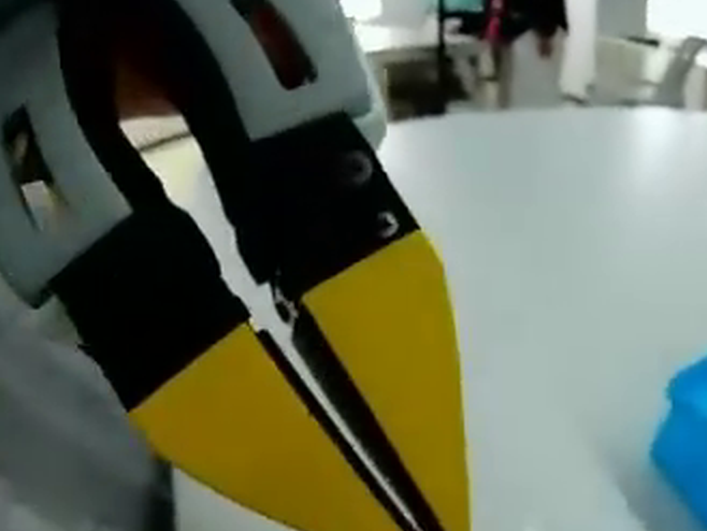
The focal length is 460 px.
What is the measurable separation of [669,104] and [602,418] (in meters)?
1.820

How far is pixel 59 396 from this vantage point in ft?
0.668

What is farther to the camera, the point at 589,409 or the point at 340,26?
the point at 589,409

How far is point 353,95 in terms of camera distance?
2.80 inches

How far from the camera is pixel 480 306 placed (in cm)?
30.6

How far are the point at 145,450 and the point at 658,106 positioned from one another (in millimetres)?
1933

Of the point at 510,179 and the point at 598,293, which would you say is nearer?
the point at 598,293

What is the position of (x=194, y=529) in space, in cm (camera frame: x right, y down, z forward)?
(-8.7, 12.8, 19.3)

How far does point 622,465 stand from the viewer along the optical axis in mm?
184

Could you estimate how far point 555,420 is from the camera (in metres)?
0.217

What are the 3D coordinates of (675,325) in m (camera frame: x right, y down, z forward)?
(0.226, 0.035, 0.260)

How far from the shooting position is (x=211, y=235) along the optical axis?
46.2cm

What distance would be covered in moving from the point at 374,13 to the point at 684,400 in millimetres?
4272

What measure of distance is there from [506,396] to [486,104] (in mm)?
2100

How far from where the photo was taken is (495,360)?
0.262m

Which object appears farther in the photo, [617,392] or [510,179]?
[510,179]

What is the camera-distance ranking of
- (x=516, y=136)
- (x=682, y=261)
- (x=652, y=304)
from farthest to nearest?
(x=516, y=136) > (x=682, y=261) > (x=652, y=304)

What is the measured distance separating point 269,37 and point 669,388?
0.203 m

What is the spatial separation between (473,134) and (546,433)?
51.3 cm

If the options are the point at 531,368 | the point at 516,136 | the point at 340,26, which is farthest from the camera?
the point at 516,136

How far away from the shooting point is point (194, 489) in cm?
21.4

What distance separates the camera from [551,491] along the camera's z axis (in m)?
0.183

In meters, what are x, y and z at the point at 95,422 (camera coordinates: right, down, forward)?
(-0.150, 0.080, 0.217)
